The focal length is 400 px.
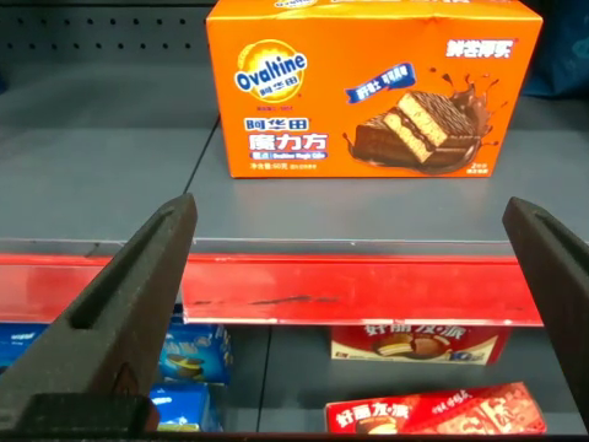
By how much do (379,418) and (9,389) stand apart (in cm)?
46.2

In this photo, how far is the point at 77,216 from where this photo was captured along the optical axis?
251 millimetres

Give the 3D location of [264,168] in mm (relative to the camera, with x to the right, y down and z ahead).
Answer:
(-19, -35, 272)

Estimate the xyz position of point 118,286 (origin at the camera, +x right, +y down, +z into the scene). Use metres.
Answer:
(-0.037, 0.014, 0.089)

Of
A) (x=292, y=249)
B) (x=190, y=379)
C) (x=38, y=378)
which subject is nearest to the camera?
(x=38, y=378)

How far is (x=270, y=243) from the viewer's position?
0.23 meters

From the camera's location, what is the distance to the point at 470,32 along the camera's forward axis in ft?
0.72

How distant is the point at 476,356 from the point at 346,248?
1.580 feet

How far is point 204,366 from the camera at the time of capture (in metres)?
0.56

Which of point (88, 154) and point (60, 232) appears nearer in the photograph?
point (60, 232)

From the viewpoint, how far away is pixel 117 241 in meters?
0.23

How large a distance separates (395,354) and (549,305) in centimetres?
54.6

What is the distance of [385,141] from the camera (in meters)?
0.26

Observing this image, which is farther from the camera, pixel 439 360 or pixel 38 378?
pixel 439 360

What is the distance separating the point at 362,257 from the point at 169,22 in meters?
0.36

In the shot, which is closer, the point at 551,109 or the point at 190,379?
the point at 551,109

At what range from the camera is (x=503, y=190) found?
0.26 metres

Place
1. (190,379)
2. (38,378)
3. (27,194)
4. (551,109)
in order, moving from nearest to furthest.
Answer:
(38,378), (27,194), (551,109), (190,379)

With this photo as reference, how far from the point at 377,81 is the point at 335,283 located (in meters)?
0.12

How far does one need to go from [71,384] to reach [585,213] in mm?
280

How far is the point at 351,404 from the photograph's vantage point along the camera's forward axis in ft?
1.56

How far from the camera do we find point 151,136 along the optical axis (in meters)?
0.32

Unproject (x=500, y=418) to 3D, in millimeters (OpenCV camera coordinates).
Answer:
(240, 230, 446)
